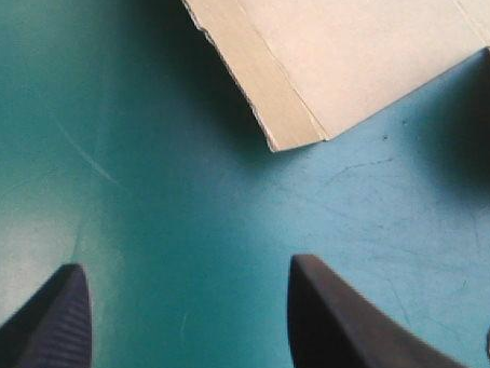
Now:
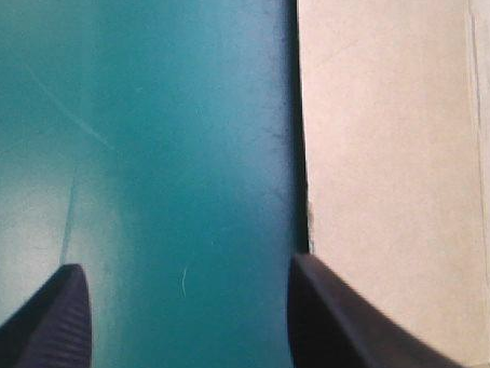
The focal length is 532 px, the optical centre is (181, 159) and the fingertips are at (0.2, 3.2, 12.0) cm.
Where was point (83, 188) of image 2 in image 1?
[91, 227]
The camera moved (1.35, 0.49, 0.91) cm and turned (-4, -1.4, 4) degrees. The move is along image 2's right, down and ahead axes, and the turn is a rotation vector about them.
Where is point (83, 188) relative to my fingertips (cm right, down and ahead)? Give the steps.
In image 1: (91, 227)
Lens distortion: small
Corrected for the turn = (91, 227) rotated by (4, 1.4, -4) degrees = (108, 195)
Shift in x = 108 - 83 = 25 px
Pixels from centre = 108 - 181 = -73 px
Depth = (focal length · move right - pixels from centre · move ahead) / shift = (532 · 1.35 - (-73) · 0.91) / 25 = (718.2 - (-66.43)) / 25 = 784.63 / 25 = 31.4 cm
Right of the camera = (x - centre x) · depth / focal length = (83 - 181) · 31.4 / 532 = -5.8 cm
Down from the camera = (y - centre y) · depth / focal length = (188 - 159) · 31.4 / 532 = 1.7 cm
Offset = (right, down, depth) - fingertips = (-5.8, 1.7, 31.4) - (0.2, 3.2, 12.0) = (-6.0, -1.5, 19.4) cm
Between the fingers? no
